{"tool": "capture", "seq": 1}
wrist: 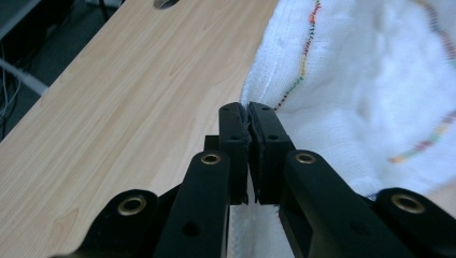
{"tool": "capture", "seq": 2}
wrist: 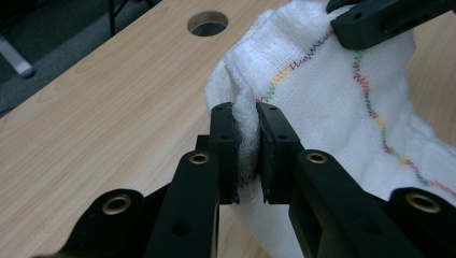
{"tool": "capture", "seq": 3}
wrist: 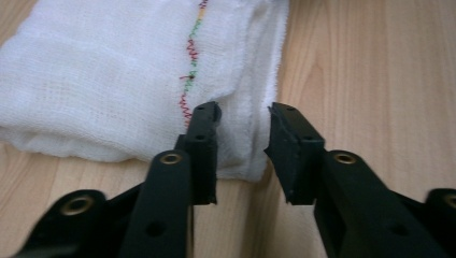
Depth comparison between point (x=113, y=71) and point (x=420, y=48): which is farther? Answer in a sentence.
Point (x=420, y=48) is deeper.
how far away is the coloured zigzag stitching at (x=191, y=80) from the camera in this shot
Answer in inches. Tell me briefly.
Around 4.1in.
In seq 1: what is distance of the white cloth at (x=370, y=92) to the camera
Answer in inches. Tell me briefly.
Maybe 8.0in.
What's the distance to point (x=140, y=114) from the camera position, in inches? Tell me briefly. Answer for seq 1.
10.3in, roughly.
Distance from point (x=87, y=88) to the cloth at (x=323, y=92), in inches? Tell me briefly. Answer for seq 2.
Close to 9.0in.
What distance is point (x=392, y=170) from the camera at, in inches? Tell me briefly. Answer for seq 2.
6.1in from the camera.
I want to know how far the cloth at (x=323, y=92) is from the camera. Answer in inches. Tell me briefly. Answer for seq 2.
Maybe 4.4in.
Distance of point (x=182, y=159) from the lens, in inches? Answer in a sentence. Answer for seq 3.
I'd say 2.8in.
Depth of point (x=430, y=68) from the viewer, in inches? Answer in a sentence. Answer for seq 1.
Point (x=430, y=68) sits about 7.7in away.
